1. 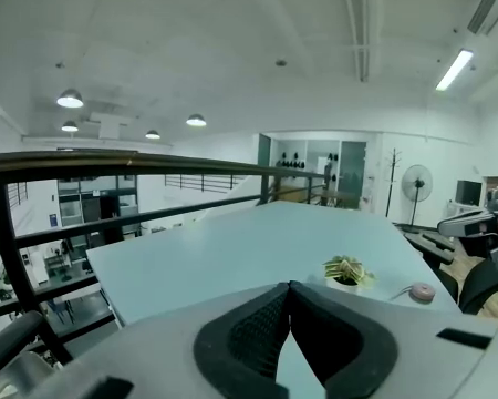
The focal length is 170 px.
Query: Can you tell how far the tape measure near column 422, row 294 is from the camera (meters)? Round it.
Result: 0.2 meters
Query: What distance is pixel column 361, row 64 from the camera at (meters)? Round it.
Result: 2.2 meters
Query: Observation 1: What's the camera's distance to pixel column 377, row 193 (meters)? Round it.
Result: 3.0 meters
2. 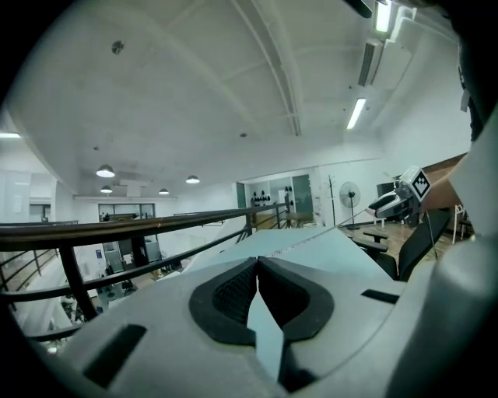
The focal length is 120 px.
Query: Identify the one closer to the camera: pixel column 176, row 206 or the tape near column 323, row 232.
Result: the tape near column 323, row 232
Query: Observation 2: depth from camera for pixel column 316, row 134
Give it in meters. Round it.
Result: 3.3 meters
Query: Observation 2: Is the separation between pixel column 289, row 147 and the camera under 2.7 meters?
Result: no
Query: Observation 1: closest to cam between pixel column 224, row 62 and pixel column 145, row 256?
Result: pixel column 145, row 256
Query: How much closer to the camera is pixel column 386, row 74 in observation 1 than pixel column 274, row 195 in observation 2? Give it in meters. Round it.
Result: 3.0 meters
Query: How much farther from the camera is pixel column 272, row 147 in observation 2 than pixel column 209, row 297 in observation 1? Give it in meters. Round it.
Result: 3.6 meters
